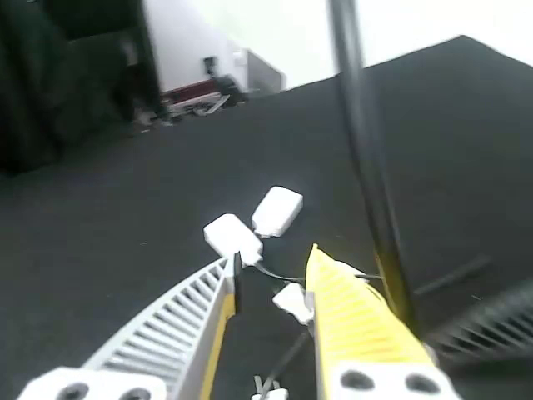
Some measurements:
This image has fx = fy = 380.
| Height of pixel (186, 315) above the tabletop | 21.7 centimetres |
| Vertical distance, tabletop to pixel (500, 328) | 19.3 centimetres |
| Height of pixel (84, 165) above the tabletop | 0.0 centimetres |
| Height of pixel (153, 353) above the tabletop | 22.3 centimetres |
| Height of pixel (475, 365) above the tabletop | 18.9 centimetres |
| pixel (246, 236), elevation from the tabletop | 1.9 centimetres |
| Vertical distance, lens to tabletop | 30.6 centimetres |
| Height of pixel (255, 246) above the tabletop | 1.8 centimetres |
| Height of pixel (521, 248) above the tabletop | 0.0 centimetres |
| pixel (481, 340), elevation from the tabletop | 19.0 centimetres |
